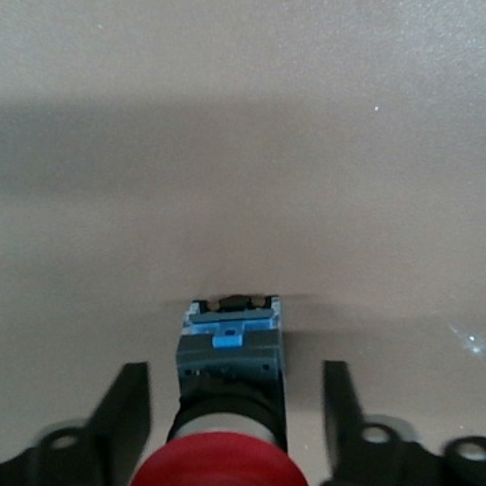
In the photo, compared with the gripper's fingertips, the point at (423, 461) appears lower.
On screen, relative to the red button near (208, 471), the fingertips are higher.
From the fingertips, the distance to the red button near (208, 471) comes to 2.3 inches.
